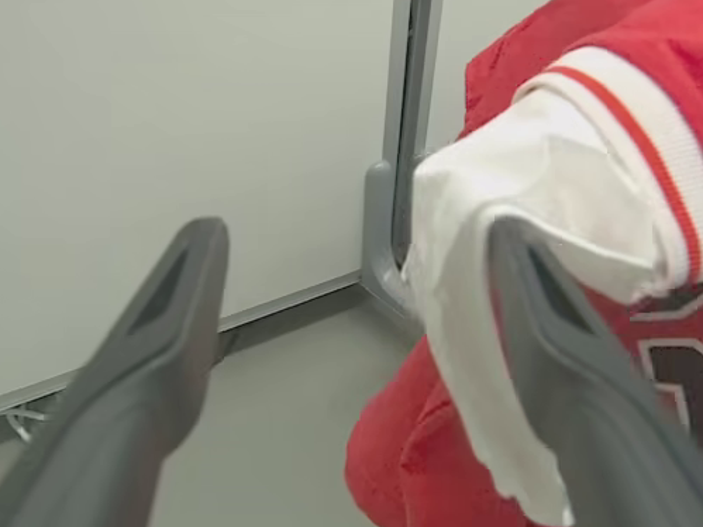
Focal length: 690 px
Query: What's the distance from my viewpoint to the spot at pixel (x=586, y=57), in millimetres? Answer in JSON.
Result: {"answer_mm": 139}
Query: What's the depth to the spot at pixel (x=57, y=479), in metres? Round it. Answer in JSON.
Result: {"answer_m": 0.07}
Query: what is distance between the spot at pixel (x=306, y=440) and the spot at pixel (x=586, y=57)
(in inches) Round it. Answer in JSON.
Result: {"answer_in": 28}
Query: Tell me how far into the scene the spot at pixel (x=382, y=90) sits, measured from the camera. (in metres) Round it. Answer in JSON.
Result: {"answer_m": 0.82}
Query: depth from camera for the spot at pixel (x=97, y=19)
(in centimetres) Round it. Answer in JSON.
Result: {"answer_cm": 60}
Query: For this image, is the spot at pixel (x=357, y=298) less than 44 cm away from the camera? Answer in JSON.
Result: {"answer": false}
